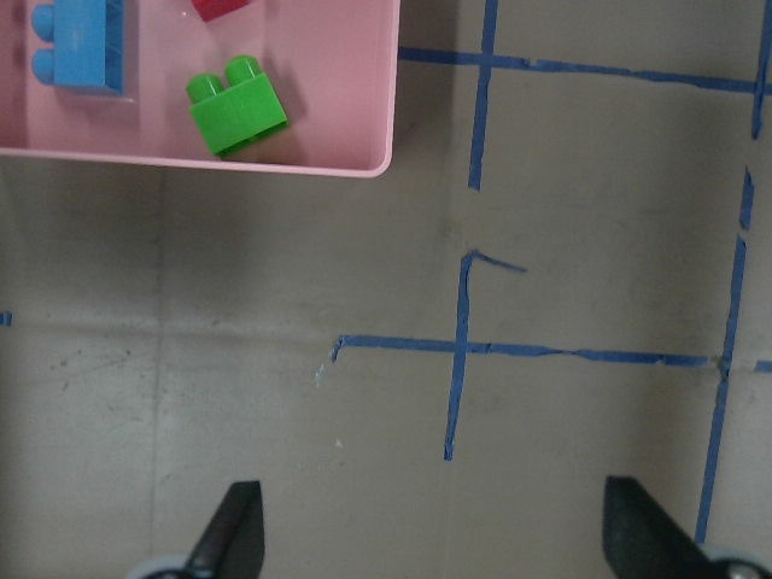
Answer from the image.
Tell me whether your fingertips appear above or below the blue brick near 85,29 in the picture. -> Below.
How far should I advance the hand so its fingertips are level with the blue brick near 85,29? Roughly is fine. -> Approximately 27 centimeters.
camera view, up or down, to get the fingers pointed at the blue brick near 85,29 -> Up.
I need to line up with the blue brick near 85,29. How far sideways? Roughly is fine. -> 23 centimeters to the left.
